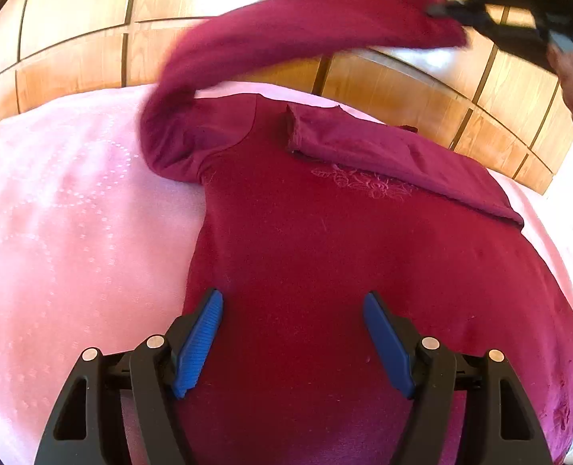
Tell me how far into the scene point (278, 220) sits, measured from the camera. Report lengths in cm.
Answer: 14.7cm
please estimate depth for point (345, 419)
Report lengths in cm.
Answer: 8.2cm
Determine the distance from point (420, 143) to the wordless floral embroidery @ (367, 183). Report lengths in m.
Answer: 0.154m
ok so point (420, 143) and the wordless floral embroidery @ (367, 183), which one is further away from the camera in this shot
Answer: point (420, 143)
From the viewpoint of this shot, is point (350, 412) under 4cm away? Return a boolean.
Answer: false
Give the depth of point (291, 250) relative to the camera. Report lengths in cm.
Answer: 13.6cm
